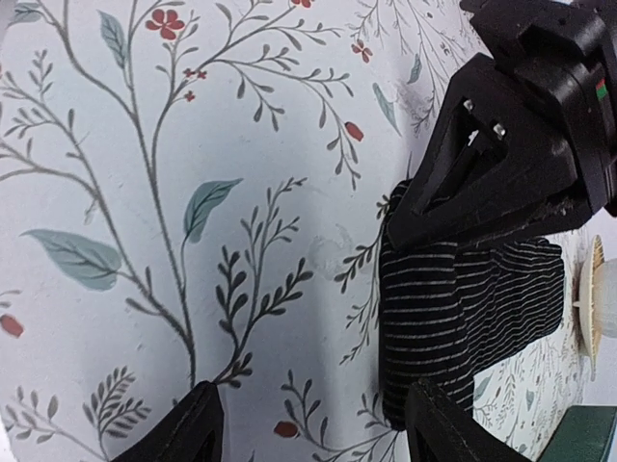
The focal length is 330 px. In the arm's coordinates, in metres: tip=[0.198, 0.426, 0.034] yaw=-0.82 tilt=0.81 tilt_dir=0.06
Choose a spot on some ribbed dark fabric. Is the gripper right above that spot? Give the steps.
Ribbed dark fabric: at (459, 310)
Going straight down, the gripper lands at: (278, 378)
Gap right in the image ≈ 0.062 m
Gap up in the image ≈ 0.022 m
Image right, in the arm's axes = (cos(yaw), sin(yaw)) = (cos(-0.82), sin(-0.82)) = (0.682, -0.731)
Image up, in the arm's axes = (-sin(yaw), cos(yaw)) = (0.731, 0.682)
Move = gap right × image right + gap up × image up = 0.062 × (0.682, -0.731) + 0.022 × (0.731, 0.682) = (0.058, -0.030) m
New position = tip + move = (0.198, 0.426) + (0.058, -0.030) = (0.256, 0.396) m
Length of the move = √(0.058² + (-0.030)²) = 0.065 m
Lined up (within 0.02 m)? 0.065 ≥ 0.02, so no
